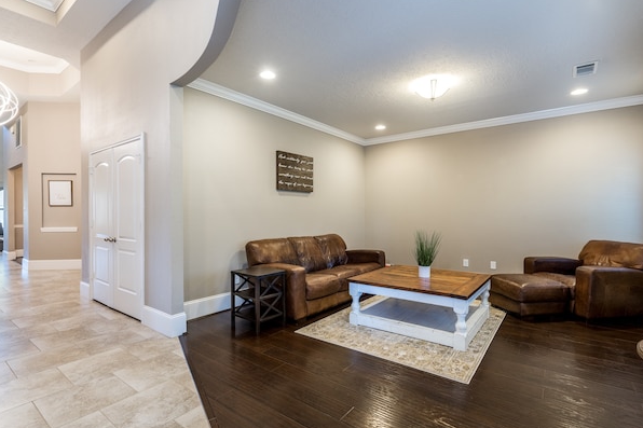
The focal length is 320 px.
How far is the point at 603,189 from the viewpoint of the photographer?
4542 mm

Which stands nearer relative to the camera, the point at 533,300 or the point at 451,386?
the point at 451,386

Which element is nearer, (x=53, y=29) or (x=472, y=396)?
(x=472, y=396)

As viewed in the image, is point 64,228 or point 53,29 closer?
point 53,29

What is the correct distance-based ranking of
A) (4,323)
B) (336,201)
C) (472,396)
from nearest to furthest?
(472,396)
(4,323)
(336,201)

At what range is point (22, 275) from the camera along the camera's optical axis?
6205 millimetres

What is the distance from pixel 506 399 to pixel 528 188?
4006mm

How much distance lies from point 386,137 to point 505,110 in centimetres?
218

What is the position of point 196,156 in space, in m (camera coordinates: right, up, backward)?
(-1.49, 0.68, -3.79)

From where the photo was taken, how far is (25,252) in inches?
272

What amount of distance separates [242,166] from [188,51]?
170 centimetres

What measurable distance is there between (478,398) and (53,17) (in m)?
5.76

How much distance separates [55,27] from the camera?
3.82m

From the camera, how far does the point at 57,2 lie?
3.64 metres

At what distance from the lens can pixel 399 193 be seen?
6.34 m

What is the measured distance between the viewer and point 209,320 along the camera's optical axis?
11.9ft

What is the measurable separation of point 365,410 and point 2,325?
3968 mm

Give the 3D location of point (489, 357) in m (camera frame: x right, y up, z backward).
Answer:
(1.42, -1.22, -2.69)

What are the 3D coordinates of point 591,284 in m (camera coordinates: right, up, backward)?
(2.91, -0.76, -3.41)

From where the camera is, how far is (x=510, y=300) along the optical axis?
3778mm

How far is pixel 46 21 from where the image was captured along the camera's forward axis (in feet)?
12.2

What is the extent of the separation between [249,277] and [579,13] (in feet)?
12.2

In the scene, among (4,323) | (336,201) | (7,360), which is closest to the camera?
(7,360)
